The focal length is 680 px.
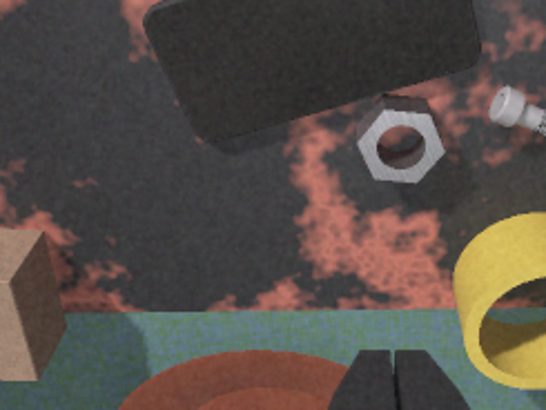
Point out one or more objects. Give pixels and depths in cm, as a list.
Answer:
- phone (319, 30): 32.1 cm
- nut (404, 159): 34.9 cm
- bolt (529, 114): 32.4 cm

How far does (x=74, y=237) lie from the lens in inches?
16.08

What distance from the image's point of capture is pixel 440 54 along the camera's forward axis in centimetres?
32.0

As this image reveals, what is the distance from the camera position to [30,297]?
15.40 inches

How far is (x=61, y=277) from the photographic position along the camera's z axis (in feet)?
1.395

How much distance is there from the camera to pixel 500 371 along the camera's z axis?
0.371 m

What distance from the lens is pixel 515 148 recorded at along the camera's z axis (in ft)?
1.148

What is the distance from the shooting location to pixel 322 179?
37.2cm

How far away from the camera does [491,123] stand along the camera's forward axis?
0.344 m
